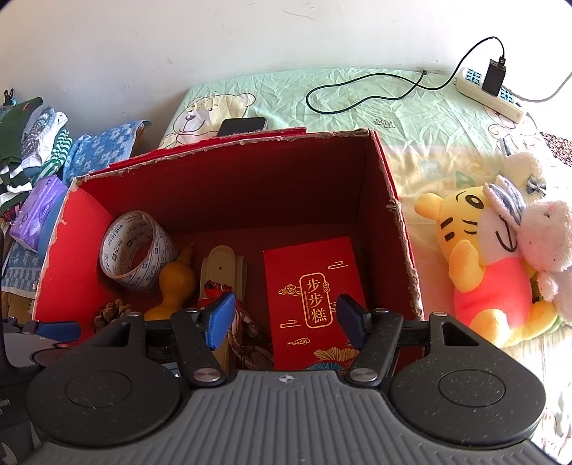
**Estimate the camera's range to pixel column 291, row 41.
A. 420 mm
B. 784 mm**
A

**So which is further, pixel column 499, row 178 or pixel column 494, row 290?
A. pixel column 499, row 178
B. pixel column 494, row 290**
A

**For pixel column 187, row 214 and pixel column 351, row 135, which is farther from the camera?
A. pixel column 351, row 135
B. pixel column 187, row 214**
B

